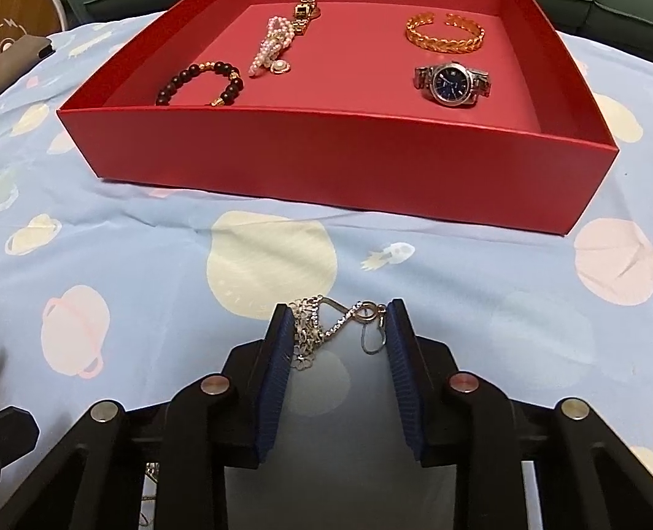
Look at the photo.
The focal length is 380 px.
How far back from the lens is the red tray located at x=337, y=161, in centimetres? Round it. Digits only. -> 13
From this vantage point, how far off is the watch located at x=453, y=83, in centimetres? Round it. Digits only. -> 18
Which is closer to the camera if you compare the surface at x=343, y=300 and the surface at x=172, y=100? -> surface at x=343, y=300
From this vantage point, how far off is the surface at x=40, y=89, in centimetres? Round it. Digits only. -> 26
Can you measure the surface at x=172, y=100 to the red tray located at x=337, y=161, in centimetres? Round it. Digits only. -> 15
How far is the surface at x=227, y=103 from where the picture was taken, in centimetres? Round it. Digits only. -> 20
